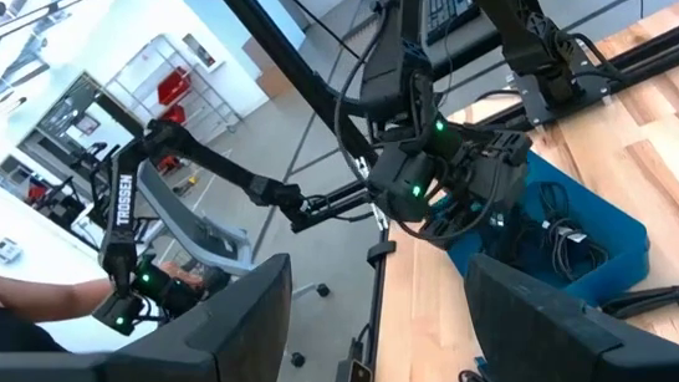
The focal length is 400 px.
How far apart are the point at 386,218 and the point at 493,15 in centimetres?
39.9

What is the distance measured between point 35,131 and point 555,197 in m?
5.968

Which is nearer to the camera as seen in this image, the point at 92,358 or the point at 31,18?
the point at 92,358

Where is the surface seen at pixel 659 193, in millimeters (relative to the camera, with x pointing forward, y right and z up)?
(488, 398, -3)

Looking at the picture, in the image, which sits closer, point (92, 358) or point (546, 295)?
point (92, 358)

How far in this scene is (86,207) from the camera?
465.3 cm

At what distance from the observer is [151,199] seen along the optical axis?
1.604 meters

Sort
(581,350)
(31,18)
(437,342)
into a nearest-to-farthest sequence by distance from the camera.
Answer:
(581,350), (437,342), (31,18)

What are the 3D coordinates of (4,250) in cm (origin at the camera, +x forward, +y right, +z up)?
(221.8, -184.5, -32.9)

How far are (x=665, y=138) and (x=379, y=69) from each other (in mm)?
419

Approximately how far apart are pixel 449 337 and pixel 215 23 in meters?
5.782

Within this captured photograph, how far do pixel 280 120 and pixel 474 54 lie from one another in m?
4.314

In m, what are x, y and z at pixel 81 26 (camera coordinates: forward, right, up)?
(5.009, -3.174, 2.022)

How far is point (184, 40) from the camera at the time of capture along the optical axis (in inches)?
214.47

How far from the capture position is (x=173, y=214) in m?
1.676

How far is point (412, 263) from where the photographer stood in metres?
0.676

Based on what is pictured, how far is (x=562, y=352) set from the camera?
66mm

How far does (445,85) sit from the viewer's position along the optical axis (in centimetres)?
105.3

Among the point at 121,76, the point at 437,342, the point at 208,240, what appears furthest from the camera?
the point at 121,76

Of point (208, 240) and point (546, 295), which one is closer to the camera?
point (546, 295)

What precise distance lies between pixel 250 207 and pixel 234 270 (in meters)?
2.072

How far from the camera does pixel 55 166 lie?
4979mm

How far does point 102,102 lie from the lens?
531.7cm
